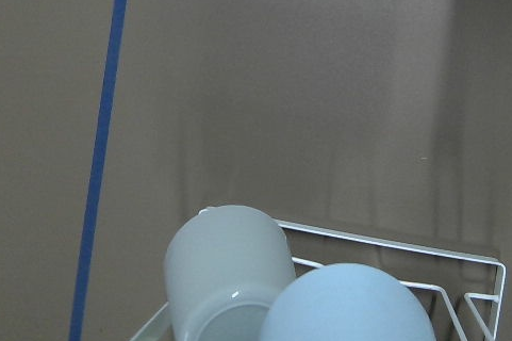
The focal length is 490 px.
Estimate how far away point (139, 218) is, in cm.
38.2
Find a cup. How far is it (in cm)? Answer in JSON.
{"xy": [346, 325], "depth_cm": 14.8}
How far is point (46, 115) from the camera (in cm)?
38.7
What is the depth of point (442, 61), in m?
0.37
